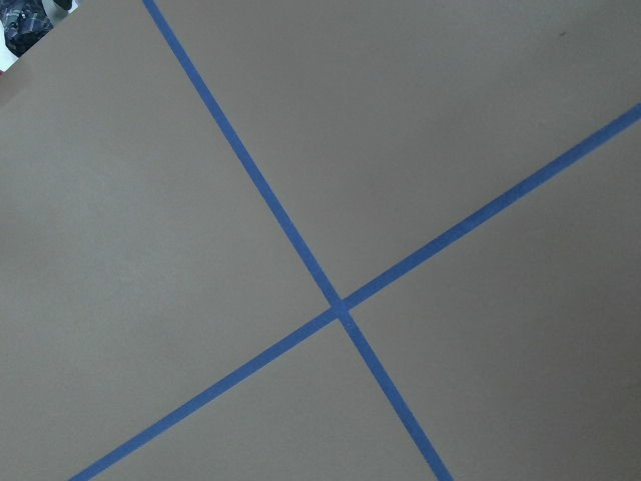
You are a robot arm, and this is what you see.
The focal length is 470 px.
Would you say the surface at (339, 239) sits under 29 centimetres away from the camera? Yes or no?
No

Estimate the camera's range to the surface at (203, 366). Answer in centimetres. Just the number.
39.6

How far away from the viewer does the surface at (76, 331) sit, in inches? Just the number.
17.0

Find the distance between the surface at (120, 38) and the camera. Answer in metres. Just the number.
0.451

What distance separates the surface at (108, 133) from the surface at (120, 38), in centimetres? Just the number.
9.5

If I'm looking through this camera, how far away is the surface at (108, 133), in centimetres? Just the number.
44.4

